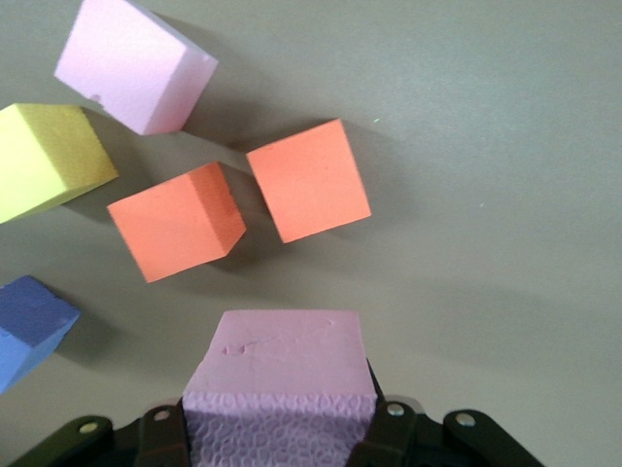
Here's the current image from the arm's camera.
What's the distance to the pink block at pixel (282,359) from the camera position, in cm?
13.0 centimetres
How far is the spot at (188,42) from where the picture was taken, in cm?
24.4 centimetres
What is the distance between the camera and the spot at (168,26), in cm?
24.2 centimetres
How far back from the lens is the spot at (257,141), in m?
0.285 metres
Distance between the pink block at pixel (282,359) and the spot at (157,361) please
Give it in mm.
271 millimetres
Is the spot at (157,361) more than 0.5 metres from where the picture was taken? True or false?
false
